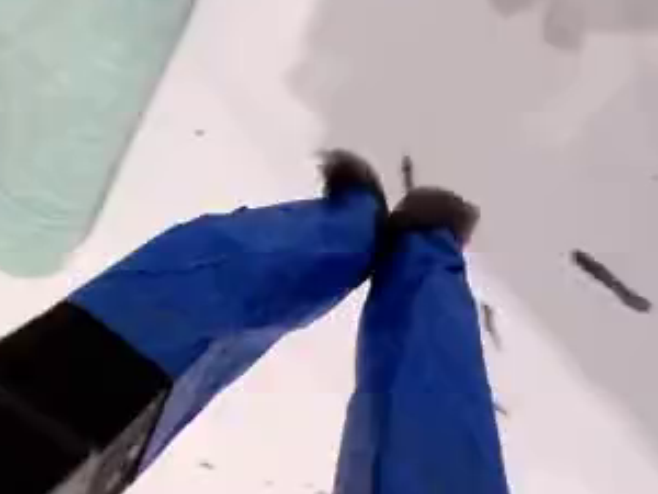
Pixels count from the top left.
camera-to-pixel (426, 137) distance - 21.7 cm.
more distant: pixel (18, 308) or pixel (591, 3) - Pixel (18, 308).
camera depth of pixel (191, 448) - 30.2 cm.
straight-line distance pixel (426, 137) to pixel (545, 411) - 6.3 cm.
depth to pixel (545, 411) - 22.4 cm.
pixel (88, 174) camera depth - 27.1 cm.
pixel (527, 113) depth value - 20.2 cm.
